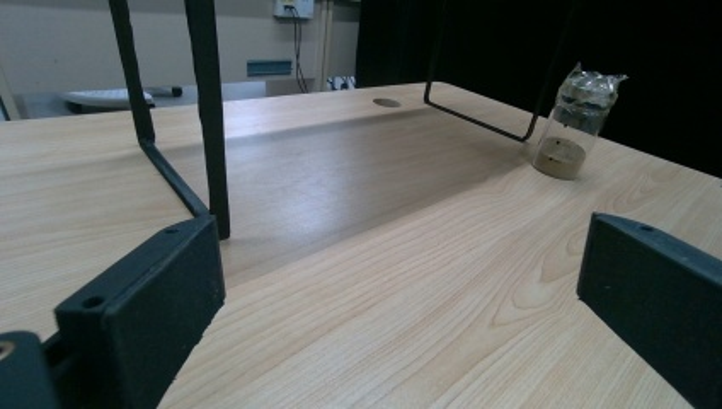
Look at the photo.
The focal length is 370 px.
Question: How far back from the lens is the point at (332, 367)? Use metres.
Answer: 0.202 m.

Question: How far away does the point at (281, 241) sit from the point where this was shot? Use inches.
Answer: 11.7 in.

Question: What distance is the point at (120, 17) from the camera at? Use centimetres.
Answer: 35.1 cm.

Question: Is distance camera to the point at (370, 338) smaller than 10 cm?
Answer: Nope.

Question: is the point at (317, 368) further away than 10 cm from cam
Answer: Yep.

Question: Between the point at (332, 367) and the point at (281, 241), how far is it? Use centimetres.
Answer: 12.2 cm.

